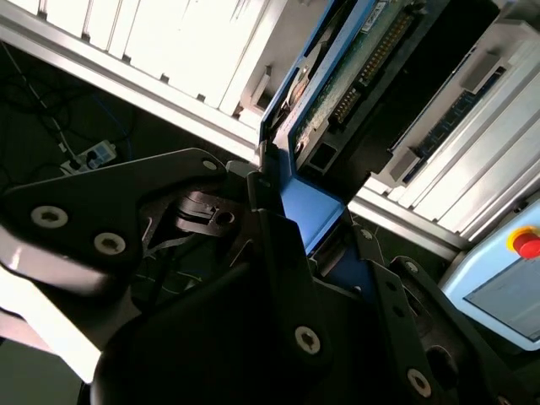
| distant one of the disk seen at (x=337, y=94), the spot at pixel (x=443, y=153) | spot at pixel (x=443, y=153) |
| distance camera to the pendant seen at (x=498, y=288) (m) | 0.429 |
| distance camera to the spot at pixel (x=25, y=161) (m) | 1.274 |
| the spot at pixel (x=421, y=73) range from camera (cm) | 10.1 |
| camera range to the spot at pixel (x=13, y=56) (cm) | 109.2 |
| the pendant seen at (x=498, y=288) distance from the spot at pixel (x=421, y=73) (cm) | 44.1 |
